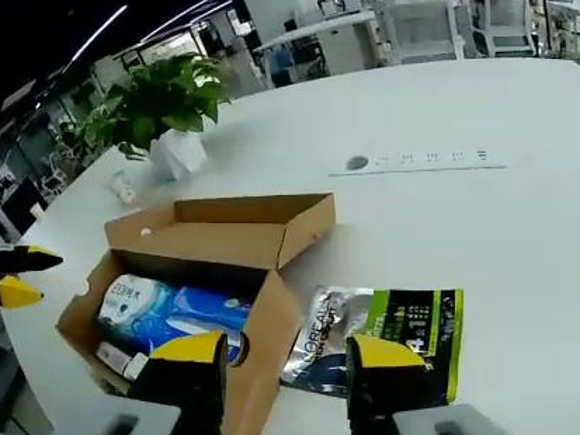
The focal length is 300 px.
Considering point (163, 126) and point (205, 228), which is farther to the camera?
point (163, 126)

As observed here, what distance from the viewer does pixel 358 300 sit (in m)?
0.292

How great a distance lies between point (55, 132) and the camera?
4.481 metres

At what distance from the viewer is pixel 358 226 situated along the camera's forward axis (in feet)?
1.236

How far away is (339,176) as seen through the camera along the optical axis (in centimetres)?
47.5

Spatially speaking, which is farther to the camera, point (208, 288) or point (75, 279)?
point (75, 279)

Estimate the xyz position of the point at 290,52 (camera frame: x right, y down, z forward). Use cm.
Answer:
(0.8, -242.7, 387.9)

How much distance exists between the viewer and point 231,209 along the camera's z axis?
444 millimetres

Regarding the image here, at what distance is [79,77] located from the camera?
4707mm

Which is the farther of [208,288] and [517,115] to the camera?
[517,115]

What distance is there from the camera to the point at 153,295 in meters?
0.315

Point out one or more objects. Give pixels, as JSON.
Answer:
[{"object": "flat crinkly pouch", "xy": [385, 334]}]

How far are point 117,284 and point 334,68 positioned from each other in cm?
302.7

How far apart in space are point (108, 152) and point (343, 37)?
238.4 cm

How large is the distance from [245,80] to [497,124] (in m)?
5.003

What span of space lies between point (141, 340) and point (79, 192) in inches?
45.33

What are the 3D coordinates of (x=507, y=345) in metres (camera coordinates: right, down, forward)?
(0.191, 0.117, 0.190)

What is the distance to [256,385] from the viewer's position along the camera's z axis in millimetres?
215
